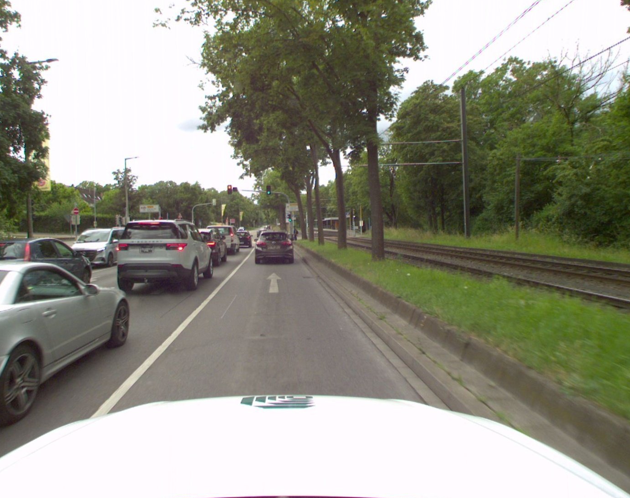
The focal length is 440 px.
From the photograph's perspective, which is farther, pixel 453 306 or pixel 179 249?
pixel 179 249

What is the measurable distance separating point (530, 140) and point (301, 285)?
23108 millimetres

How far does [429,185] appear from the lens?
1588 inches

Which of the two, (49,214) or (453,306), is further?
(49,214)

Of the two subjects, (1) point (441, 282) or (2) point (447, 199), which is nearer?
(1) point (441, 282)

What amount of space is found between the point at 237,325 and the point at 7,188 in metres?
18.3

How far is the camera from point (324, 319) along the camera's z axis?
7514 millimetres

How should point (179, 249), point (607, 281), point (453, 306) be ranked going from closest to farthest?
point (453, 306) → point (179, 249) → point (607, 281)

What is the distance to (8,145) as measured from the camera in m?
17.5

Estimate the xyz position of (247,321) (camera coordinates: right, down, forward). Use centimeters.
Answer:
(-117, 119, 734)

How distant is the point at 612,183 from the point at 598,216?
162 centimetres

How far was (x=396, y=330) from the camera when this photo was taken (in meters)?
6.08

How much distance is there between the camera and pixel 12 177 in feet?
55.9

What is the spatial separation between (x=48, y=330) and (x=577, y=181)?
27.4 meters

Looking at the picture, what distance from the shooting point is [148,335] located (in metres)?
6.33

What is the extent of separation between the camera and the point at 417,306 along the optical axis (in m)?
6.47

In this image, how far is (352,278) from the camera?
11.1 metres

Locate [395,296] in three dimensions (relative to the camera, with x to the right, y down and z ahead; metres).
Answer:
(1.26, 0.76, 7.46)

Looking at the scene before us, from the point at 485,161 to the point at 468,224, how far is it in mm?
6979

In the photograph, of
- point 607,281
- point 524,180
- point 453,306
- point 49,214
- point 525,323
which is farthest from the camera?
point 49,214

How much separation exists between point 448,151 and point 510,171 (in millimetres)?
8438

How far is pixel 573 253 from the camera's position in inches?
725

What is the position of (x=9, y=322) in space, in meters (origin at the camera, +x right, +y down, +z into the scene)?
(-2.51, 0.60, 3.39)
